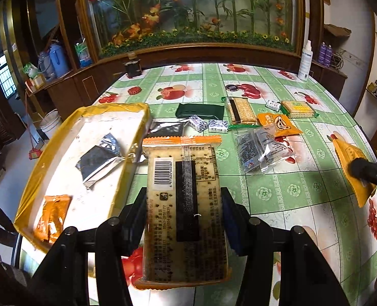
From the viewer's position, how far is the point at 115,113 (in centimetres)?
30.6

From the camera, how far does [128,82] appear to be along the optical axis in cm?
48.0

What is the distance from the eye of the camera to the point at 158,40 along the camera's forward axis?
1003 mm

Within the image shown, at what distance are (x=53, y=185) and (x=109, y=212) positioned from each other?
173 millimetres

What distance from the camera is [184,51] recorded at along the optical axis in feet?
3.371

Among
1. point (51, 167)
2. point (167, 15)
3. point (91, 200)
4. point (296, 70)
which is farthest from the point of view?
point (296, 70)

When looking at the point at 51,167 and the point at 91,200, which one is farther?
the point at 51,167

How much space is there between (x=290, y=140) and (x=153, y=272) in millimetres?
288

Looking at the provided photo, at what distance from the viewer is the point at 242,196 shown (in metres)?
0.190

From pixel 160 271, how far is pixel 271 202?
0.161 metres

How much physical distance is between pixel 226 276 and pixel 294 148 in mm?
242

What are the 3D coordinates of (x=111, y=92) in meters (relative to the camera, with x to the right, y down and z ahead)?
(-0.247, -0.194, 0.435)

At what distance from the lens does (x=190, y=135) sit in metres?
0.274

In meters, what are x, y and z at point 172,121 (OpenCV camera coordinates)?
(-0.033, -0.063, 0.305)

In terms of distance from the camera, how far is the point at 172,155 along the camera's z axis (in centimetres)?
12.3

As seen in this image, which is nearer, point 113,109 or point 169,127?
point 169,127

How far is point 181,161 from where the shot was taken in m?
0.120
